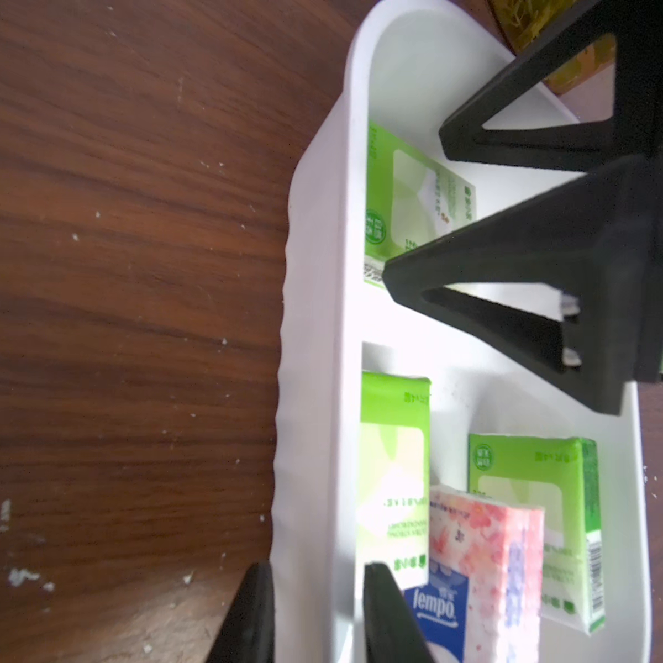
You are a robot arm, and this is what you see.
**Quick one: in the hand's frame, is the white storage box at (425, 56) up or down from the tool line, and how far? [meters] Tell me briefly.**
The gripper should go 0.119m up.

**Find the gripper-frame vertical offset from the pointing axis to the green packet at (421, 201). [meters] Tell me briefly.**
Go 0.073m up.

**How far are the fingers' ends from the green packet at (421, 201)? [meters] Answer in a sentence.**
Measured at the fingertips, my distance to the green packet at (421, 201) is 0.134m.

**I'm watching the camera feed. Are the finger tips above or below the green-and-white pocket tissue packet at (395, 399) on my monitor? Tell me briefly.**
In the picture, the finger tips are below the green-and-white pocket tissue packet at (395, 399).

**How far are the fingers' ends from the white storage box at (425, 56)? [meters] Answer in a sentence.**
Measured at the fingertips, my distance to the white storage box at (425, 56) is 0.162m.

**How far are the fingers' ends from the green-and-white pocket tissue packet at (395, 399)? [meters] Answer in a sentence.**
Measured at the fingertips, my distance to the green-and-white pocket tissue packet at (395, 399) is 0.062m.

